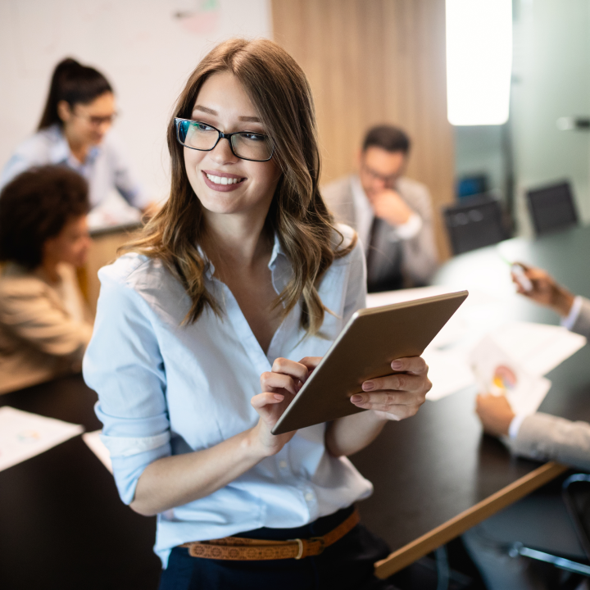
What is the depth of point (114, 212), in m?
3.70
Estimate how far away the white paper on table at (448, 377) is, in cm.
183.0
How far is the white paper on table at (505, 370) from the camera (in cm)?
164.8
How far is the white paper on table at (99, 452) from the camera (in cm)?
147.9
